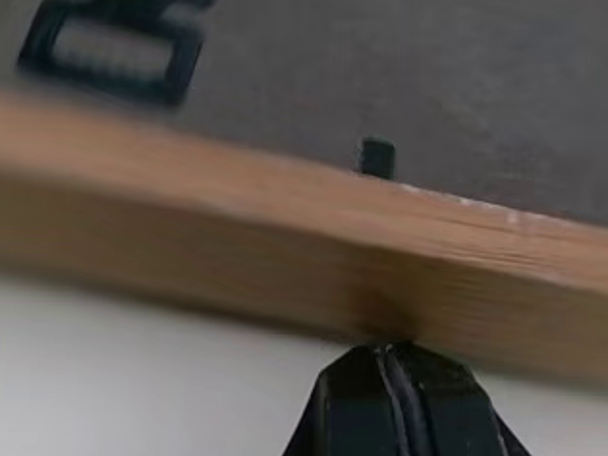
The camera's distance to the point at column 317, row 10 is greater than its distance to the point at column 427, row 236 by 0.028 m.
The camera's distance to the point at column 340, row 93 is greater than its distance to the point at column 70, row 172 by 0.023 m.
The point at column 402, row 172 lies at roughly 0.103 m from the camera.
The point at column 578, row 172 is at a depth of 0.108 m.
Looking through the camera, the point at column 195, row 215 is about 0.090 m away.
